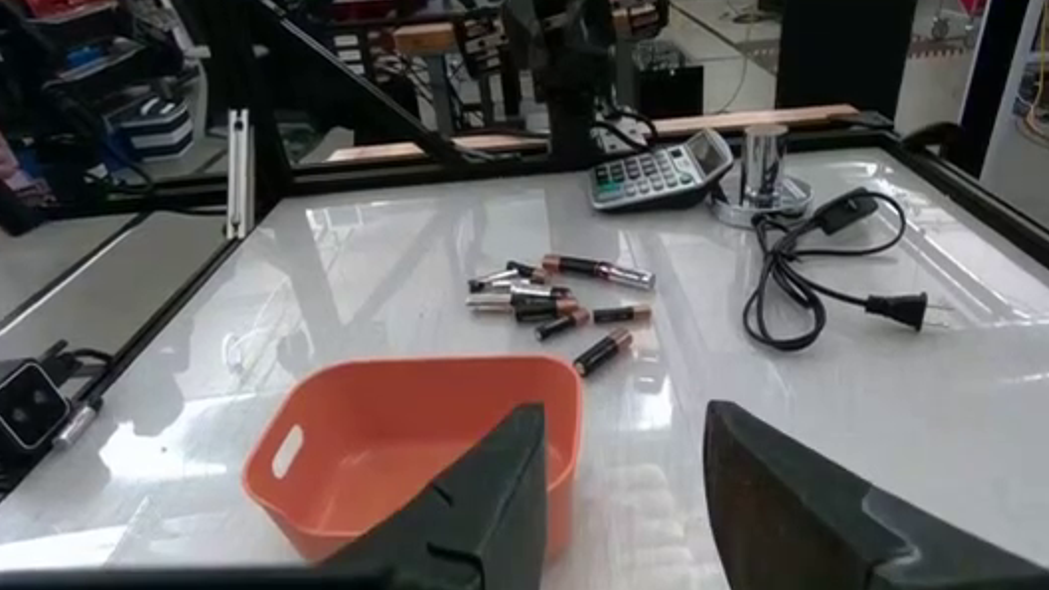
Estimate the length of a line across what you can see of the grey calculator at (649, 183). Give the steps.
True size: about 14.1 cm
Endpoints: (592, 203), (731, 157)
Size in pixels = sqrt((731 - 592)^2 + (203 - 157)^2) = 146 px
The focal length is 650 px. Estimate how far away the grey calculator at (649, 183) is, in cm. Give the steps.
Depth = focal length * true size / size in pixels = 650 * 14.1 / 146 = 62.8 cm
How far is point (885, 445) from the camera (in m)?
0.352
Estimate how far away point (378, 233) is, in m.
0.648
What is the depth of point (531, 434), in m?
0.090
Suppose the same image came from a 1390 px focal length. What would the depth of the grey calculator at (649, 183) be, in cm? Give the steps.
Depth = focal length * true size / size in pixels = 1390 * 14.1 / 146 = 134.2 cm
